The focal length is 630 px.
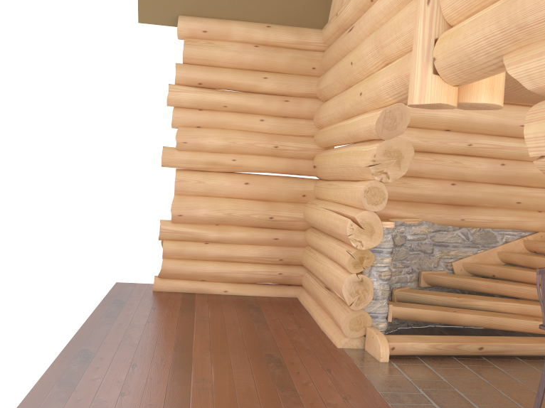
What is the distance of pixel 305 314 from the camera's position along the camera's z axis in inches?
358

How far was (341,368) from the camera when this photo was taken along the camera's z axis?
21.4 ft

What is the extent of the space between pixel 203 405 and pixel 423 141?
4.90 m

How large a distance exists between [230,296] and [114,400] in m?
4.91

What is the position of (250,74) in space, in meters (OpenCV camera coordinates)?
(-0.35, -2.05, 10.04)

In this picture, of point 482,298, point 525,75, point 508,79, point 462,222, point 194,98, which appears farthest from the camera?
point 194,98

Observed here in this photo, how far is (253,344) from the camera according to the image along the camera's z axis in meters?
7.28

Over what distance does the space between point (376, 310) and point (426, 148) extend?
8.23 ft

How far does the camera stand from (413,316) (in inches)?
299

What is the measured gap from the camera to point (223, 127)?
1014 cm

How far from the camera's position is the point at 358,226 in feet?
23.8

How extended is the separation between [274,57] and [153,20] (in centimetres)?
200

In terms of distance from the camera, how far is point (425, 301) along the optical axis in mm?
8103

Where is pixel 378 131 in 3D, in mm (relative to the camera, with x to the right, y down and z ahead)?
(1112, -760, 6594)

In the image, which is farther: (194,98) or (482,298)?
(194,98)

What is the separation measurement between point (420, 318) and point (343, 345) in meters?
1.04

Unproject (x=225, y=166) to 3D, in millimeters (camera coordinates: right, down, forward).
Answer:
(-759, -602, 10188)

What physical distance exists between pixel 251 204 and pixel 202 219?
0.82 m

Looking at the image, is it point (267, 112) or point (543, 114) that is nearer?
point (543, 114)

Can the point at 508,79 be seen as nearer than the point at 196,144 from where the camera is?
Yes

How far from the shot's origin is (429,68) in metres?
4.95

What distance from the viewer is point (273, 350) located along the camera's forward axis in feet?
23.2

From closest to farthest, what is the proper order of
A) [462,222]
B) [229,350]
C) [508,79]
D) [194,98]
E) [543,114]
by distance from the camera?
1. [543,114]
2. [508,79]
3. [229,350]
4. [462,222]
5. [194,98]
